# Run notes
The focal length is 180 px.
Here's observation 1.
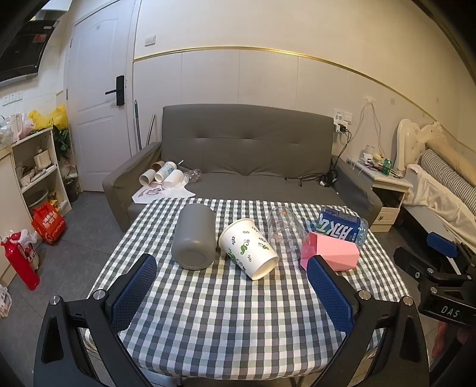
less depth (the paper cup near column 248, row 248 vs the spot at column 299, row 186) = The paper cup near column 248, row 248
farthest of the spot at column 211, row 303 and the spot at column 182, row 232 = The spot at column 182, row 232
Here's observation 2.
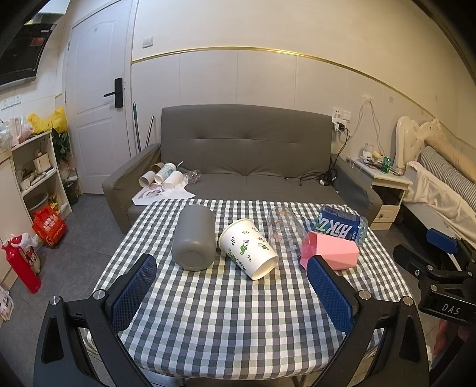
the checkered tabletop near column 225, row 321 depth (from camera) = 20.9cm
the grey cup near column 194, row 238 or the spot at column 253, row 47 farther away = The spot at column 253, row 47
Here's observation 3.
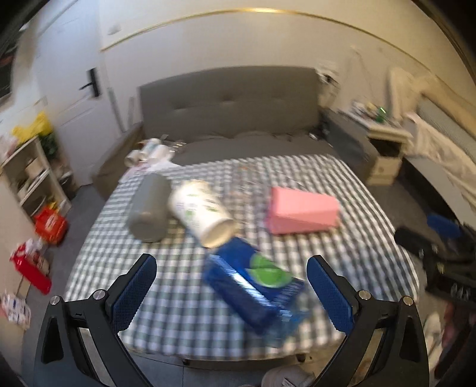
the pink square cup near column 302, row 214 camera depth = 22.4cm
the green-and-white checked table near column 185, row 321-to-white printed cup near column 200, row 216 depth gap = 5.4cm
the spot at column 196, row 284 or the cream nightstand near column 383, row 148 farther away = The cream nightstand near column 383, row 148
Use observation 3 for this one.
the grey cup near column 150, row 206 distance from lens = 24.5cm
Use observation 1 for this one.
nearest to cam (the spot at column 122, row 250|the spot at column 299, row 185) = The spot at column 122, row 250
